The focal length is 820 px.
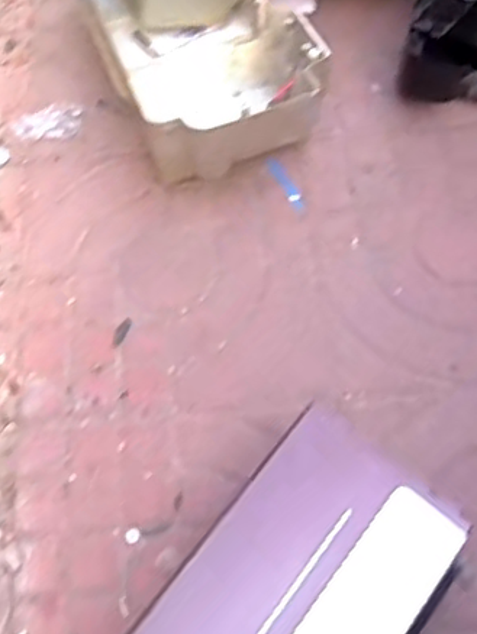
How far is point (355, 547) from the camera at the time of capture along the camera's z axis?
62.4 cm

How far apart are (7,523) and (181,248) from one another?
0.999ft

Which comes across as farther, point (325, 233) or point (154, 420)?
point (325, 233)

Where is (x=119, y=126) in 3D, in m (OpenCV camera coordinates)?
(-0.134, -0.214, 0.903)

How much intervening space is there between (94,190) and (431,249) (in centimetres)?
35.2

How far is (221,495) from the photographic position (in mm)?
737

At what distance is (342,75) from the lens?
2.962ft

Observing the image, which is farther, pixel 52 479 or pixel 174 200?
pixel 174 200

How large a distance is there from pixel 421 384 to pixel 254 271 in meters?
0.193

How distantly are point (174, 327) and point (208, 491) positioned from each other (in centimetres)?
15.5

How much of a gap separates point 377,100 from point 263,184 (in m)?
0.170

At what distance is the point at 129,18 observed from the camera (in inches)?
34.33

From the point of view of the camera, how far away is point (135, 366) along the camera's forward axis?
30.67 inches

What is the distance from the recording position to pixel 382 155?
0.866 meters

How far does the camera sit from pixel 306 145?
878 millimetres

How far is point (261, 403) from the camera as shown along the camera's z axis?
76.2cm

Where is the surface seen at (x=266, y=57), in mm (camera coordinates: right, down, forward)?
(31, -290, 894)

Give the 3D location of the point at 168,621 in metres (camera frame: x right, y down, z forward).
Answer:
(-0.049, 0.212, 0.595)

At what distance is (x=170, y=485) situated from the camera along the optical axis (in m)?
0.738

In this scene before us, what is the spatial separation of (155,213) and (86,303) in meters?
0.119
